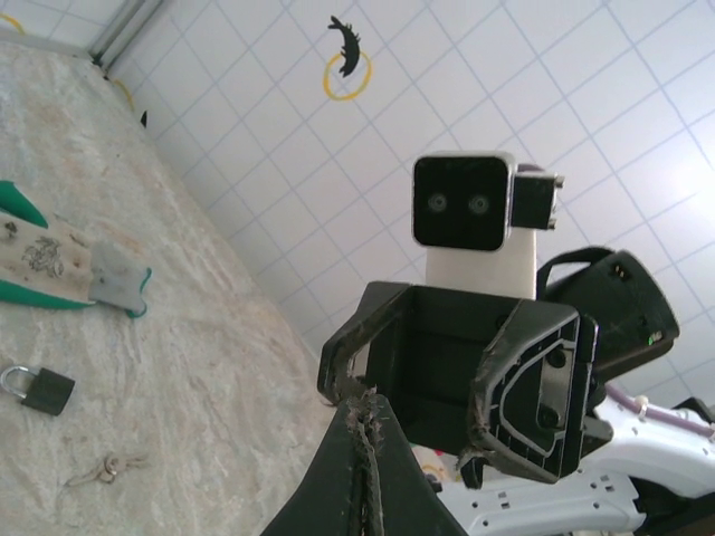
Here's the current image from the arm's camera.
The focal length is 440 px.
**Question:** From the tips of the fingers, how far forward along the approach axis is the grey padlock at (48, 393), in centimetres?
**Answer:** around 19.3 centimetres

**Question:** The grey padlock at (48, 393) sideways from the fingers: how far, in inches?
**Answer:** left: 9.8 inches

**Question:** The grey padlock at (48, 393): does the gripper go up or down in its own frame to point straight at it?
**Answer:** down

